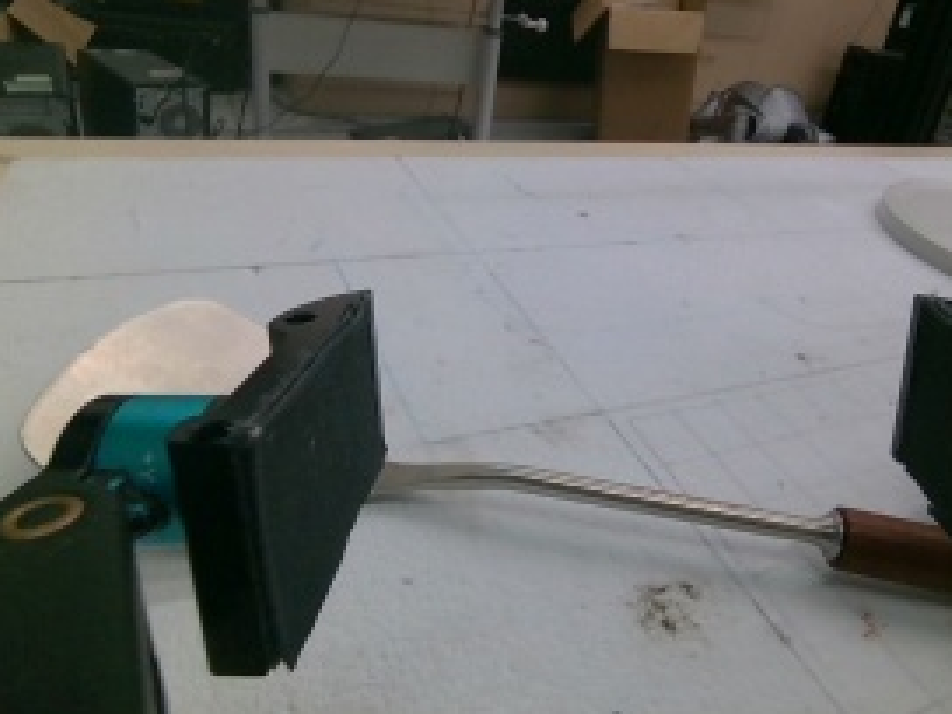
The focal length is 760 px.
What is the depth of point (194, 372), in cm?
23.2
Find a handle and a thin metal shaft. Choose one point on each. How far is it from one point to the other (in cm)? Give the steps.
Handle: at (897, 551), depth ≈ 20.3 cm
Thin metal shaft: at (446, 474), depth ≈ 21.3 cm
Difference across the image ≈ 12.4 cm
Depth difference = 21.3 - 20.3 = 1.0 cm
Straight-line distance = sqrt(difference across the image^2 + depth difference^2) = sqrt(12.4^2 + 1.0^2) = 12.4 cm
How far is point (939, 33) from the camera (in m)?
1.614
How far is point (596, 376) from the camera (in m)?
0.283
